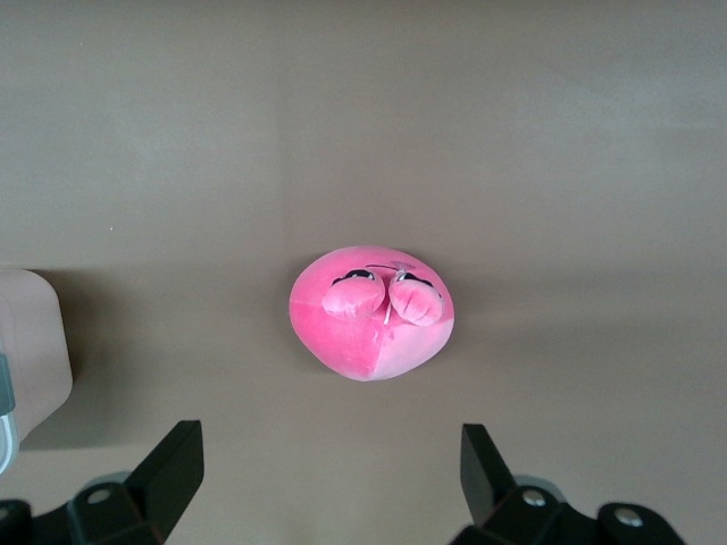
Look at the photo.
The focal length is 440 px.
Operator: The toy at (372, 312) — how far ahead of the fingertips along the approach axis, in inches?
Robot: I'd say 10.1 inches.
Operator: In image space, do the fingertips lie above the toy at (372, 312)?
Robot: No.
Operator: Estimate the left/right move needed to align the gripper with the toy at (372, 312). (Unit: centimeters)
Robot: Around 1.9 centimeters to the right.
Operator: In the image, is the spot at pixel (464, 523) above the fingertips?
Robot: No.
